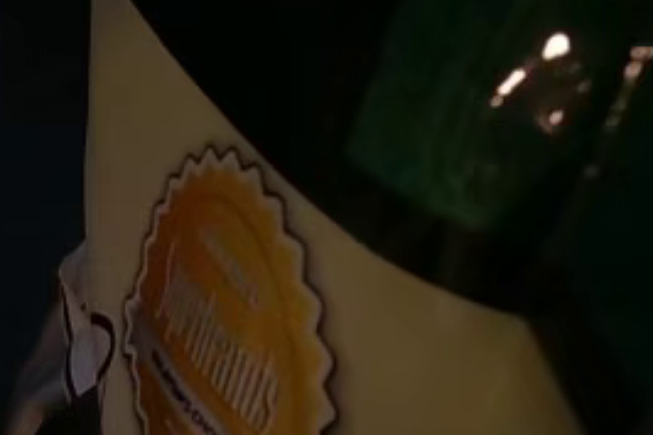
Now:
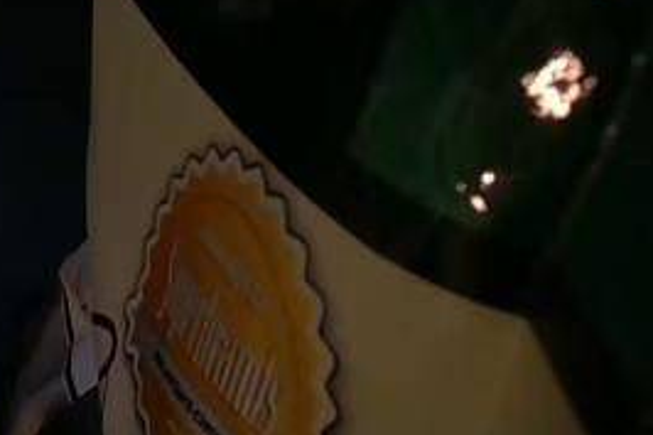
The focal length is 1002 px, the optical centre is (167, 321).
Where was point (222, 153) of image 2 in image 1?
on the gripper
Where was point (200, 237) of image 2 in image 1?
on the gripper
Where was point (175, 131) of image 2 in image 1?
on the gripper
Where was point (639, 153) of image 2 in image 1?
on the gripper
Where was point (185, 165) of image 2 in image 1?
on the gripper
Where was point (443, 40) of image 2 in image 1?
on the gripper
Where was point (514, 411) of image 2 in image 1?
on the gripper
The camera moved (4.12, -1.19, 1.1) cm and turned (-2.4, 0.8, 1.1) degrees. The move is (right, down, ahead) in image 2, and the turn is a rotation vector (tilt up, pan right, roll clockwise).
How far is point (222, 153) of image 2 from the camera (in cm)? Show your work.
In image 1: it moves with the camera, so can't triangulate
Depth: about 6.2 cm
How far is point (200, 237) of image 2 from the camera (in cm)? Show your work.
In image 1: it moves with the camera, so can't triangulate
Depth: about 6.4 cm
